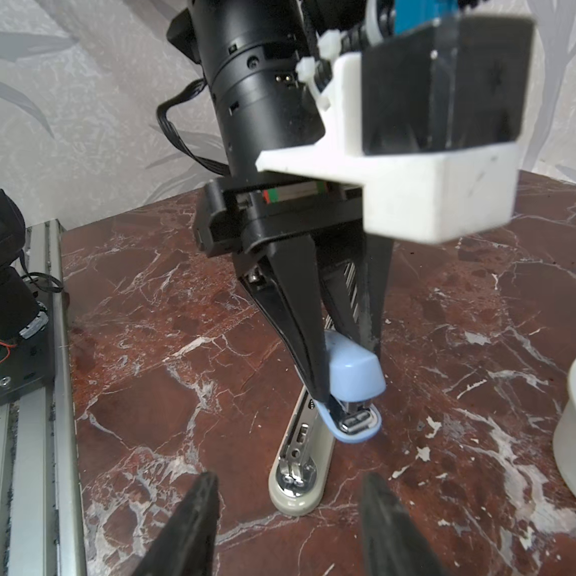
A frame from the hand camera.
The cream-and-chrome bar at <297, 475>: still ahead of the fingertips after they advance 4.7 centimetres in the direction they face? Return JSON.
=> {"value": true}
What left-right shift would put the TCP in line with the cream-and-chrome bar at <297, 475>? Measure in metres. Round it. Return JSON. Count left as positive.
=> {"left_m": -0.01}
